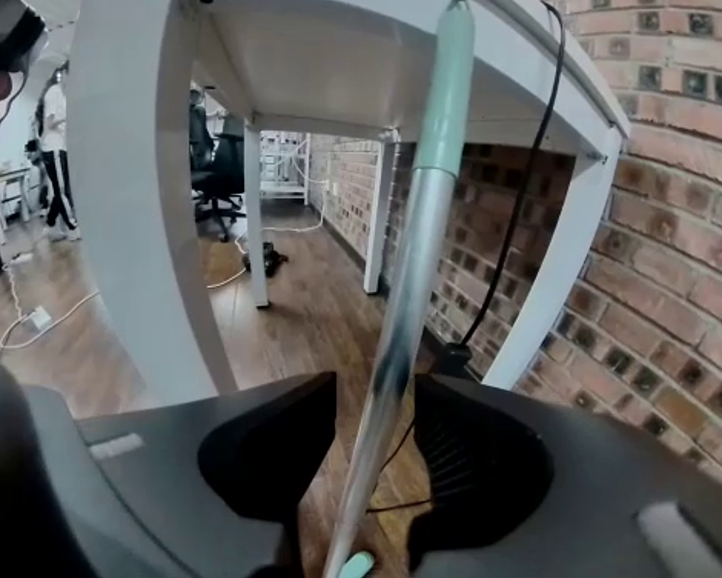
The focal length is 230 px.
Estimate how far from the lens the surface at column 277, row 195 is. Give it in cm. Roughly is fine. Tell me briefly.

The camera is 260cm from the surface at column 277, row 195.

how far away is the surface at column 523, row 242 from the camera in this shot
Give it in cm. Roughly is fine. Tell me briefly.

Around 43cm.

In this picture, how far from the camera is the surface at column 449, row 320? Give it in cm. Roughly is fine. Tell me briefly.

Close to 70cm.

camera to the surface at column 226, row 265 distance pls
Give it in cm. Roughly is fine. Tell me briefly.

122cm.

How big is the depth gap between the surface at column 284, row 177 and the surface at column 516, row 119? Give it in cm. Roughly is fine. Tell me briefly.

Around 240cm, I think.

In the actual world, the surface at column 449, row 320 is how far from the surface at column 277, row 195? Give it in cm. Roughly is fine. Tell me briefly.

My estimate is 261cm.

